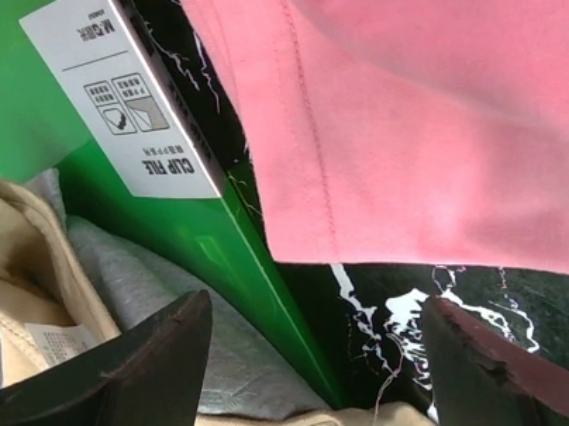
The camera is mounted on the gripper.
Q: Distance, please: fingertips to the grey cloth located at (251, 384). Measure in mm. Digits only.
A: 60
